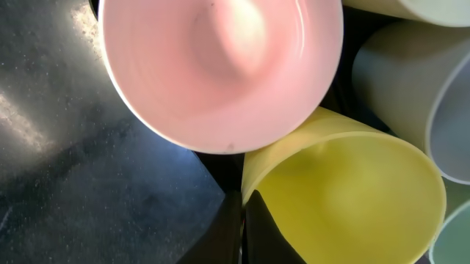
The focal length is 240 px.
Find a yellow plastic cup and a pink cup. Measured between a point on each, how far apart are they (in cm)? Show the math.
Yellow plastic cup: at (348, 183), depth ~ 14.1 cm
Pink cup: at (222, 64), depth ~ 14.3 cm
Offset in the image plane ~ 10.3 cm
Depth offset = 14.3 - 14.1 = 0.2 cm
Distance = sqrt(offset in the image plane**2 + depth offset**2) = sqrt(10.3**2 + 0.2**2) = 10.3 cm
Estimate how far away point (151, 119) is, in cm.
8.8
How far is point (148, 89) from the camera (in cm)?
9.2
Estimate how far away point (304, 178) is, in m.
0.167
